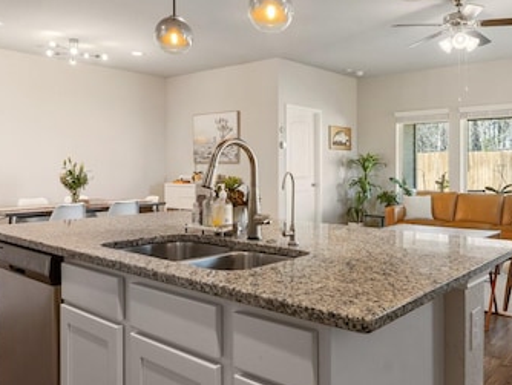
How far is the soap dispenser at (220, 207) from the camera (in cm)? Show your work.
Edge pixels: (220, 184), (218, 227)
Real size ≈ 18.3 cm
Size in the image = √((220 - 218)² + (227 - 184)²) = 43 px
Focal length ≈ 470 px
Distance = focal length · real size / size in the image = 470 · 18.3 / 43 = 200.0 cm
